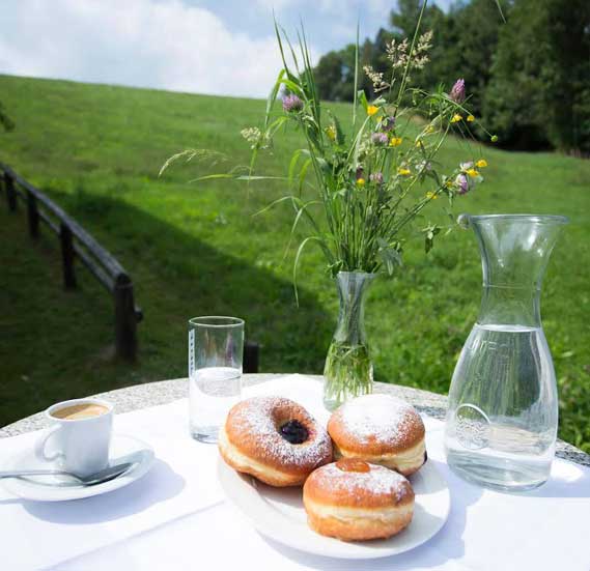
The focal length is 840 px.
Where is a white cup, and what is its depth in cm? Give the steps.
Location: (77, 438)
Edge pixels: (40, 459), (112, 418)
Span in the image = √((112 - 40)² + (459 - 418)²) = 83 px
Physical span ≈ 7.4 cm
Depth = focal length · physical span / span in the image = 840 · 7.4 / 83 = 74.9 cm
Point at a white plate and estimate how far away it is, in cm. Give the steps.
Location: (301, 537)
Edge pixels: (226, 495), (444, 522)
Span in the image = √((444 - 226)² + (522 - 495)²) = 220 px
Physical span ≈ 18.4 cm
Depth = focal length · physical span / span in the image = 840 · 18.4 / 220 = 70.3 cm
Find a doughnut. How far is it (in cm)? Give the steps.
Location: (274, 440)
Edge pixels: (221, 428), (331, 456)
Span in the image = √((331 - 221)² + (456 - 428)²) = 114 px
Physical span ≈ 10.1 cm
Depth = focal length · physical span / span in the image = 840 · 10.1 / 114 = 74.4 cm
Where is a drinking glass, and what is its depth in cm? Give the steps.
Location: (214, 372)
Edge pixels: (205, 441), (219, 317)
Span in the image = √((219 - 205)² + (441 - 317)²) = 125 px
Physical span ≈ 13.1 cm
Depth = focal length · physical span / span in the image = 840 · 13.1 / 125 = 88.0 cm
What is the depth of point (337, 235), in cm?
89.7
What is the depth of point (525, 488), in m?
0.770
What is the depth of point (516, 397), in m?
0.774
